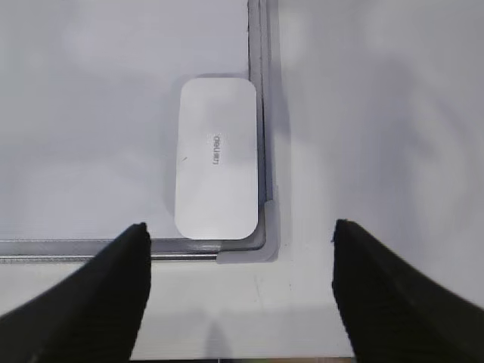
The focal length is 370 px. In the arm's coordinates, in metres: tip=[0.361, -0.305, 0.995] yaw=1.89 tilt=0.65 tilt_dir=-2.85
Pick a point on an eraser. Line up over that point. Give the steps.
Eraser: pixel (218, 157)
Where the gripper would land: (231, 250)
Error right in the image ≈ -0.010 m
Error up in the image ≈ 0.071 m
Image right, in the arm's axes = (cos(yaw), sin(yaw)) = (cos(1.89), sin(1.89)) = (-0.314, 0.949)
Image up, in the arm's axes = (-sin(yaw), cos(yaw)) = (-0.949, -0.314)
Move = error right × image right + error up × image up = -0.010 × (-0.314, 0.949) + 0.071 × (-0.949, -0.314) = (-0.064, -0.032) m
Target = tip + move = (0.361, -0.305) + (-0.064, -0.032) = (0.297, -0.337) m
Length of the move = √((-0.064)² + (-0.032)²) = 0.072 m
Lined up to begin with (within 0.02 m)? 0.072 ≥ 0.02, so no
